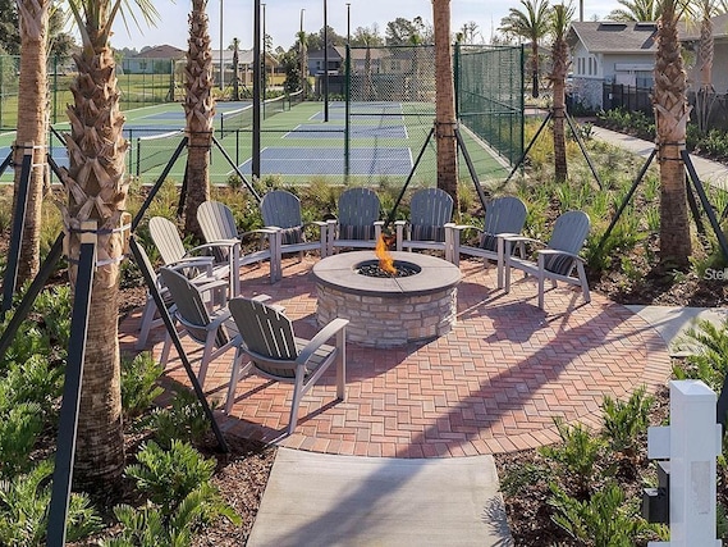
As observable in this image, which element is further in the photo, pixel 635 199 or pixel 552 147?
pixel 552 147

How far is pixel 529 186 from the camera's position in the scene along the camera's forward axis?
16.1 m

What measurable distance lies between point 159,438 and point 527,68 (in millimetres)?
61116

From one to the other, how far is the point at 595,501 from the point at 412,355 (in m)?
3.86

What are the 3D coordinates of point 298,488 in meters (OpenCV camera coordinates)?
(-0.42, 1.39, 5.29)

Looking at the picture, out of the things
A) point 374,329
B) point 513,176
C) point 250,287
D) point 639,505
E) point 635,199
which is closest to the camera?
point 639,505

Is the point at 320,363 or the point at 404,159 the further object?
the point at 404,159

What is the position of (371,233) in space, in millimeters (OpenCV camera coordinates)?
(109, -566, 11704)

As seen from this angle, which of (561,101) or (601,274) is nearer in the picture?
(601,274)

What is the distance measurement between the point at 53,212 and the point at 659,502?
36.3ft

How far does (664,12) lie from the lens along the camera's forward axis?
1086cm

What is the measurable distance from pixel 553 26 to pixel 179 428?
17.6 meters

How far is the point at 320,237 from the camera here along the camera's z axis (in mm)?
11693

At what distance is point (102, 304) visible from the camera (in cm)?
487

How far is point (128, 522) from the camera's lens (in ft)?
13.4

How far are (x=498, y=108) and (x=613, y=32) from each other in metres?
30.4

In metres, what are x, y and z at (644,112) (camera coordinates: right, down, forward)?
(12.47, -7.17, 36.55)

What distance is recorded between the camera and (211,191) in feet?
46.1

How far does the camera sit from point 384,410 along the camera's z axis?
22.1 feet

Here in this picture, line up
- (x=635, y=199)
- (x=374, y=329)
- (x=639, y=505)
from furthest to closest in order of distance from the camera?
(x=635, y=199)
(x=374, y=329)
(x=639, y=505)

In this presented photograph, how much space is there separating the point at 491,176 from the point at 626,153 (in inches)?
181

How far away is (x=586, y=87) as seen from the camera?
50585 millimetres

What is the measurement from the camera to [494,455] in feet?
19.4
